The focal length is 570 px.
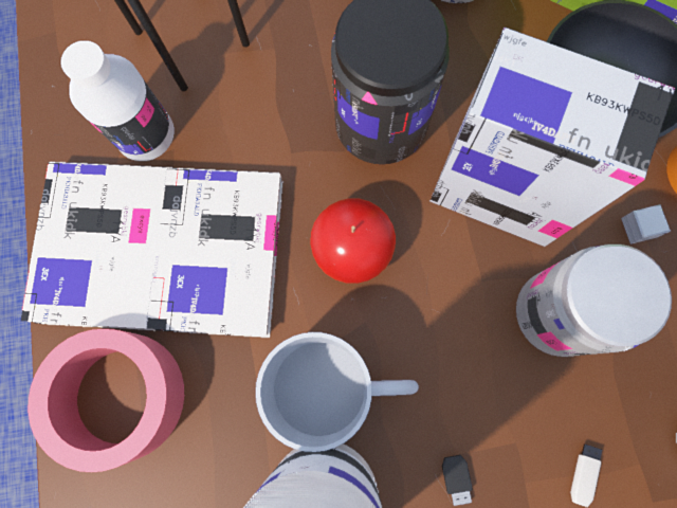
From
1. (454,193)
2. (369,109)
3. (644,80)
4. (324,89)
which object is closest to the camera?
(644,80)

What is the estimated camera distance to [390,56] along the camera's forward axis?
0.384 m

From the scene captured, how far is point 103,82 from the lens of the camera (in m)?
0.415

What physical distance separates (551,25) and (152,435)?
1.657 ft

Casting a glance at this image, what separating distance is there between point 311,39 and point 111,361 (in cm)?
34.6

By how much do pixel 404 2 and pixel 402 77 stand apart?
57mm

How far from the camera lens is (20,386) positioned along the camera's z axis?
1256mm

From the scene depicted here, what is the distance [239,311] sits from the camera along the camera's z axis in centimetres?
46.8

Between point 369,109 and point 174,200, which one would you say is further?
point 174,200

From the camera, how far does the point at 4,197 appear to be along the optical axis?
1.350 metres

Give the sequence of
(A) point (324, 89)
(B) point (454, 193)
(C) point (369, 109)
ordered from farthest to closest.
1. (A) point (324, 89)
2. (B) point (454, 193)
3. (C) point (369, 109)

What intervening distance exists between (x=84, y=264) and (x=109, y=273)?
24 millimetres

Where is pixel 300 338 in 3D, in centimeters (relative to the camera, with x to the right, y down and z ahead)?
(-2.7, 6.0, 40.7)

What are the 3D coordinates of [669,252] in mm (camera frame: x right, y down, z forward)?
(287, -1, 492)

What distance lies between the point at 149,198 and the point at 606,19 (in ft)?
1.432

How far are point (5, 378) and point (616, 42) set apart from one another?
4.349 feet

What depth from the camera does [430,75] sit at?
1.256 feet

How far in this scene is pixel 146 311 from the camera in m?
0.469

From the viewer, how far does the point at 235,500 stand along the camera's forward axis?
45.8cm

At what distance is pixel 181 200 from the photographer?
48.9 cm

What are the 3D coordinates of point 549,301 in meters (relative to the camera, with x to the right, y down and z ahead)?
(0.148, 0.033, 0.399)

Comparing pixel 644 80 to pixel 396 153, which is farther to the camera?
pixel 396 153

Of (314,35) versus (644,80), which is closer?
(644,80)
